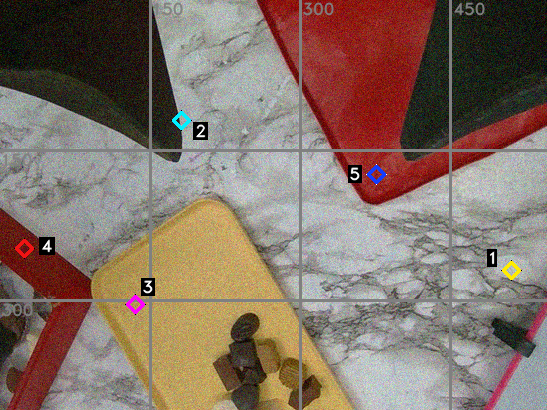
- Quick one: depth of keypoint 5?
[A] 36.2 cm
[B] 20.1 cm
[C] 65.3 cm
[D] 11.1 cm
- A
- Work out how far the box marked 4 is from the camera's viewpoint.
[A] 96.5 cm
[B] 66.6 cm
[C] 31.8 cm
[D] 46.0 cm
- D
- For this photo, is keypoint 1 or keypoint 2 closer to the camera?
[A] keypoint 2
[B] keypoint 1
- B
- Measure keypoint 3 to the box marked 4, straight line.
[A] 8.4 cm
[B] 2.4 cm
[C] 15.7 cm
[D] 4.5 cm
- C
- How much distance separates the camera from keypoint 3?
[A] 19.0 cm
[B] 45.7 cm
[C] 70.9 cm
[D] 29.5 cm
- B
